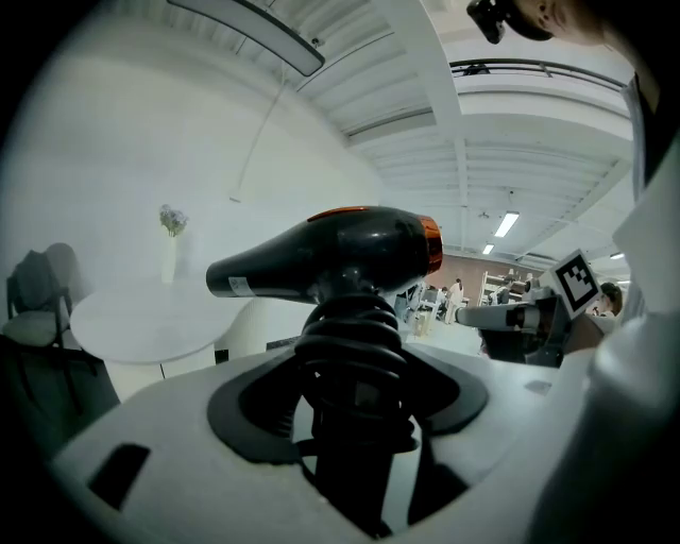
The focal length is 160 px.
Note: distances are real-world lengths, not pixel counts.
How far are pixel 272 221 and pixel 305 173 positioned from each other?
610mm

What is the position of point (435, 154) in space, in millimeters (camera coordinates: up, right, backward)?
(1485, 1191, -1621)

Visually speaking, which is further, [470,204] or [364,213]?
[470,204]

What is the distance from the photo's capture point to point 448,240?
15.540ft

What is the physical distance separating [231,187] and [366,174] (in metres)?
1.83

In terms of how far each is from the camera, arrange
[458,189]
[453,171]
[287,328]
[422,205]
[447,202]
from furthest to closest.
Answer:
[422,205], [447,202], [458,189], [453,171], [287,328]

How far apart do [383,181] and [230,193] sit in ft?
7.77

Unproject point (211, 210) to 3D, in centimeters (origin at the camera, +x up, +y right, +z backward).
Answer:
(42.9, -93.9, -93.2)

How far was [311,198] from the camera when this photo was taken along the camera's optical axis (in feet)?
5.12

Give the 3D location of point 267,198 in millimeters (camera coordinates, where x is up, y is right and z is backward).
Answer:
(615, -637, -1226)

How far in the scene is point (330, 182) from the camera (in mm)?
1705

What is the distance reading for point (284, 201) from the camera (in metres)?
1.35

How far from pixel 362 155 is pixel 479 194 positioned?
202.8cm

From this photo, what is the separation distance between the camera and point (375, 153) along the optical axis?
6.437 feet

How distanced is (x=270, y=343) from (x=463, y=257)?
6.04m

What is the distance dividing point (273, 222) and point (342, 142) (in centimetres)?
138.6

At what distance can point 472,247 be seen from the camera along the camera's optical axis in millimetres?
4183

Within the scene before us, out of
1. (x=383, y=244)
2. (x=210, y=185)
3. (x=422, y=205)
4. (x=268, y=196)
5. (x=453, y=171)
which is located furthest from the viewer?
(x=422, y=205)

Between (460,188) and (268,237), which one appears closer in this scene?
(268,237)

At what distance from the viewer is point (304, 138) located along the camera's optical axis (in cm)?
133.3

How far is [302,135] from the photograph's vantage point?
131.0cm

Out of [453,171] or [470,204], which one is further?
[470,204]

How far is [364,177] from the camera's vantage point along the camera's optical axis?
2141mm
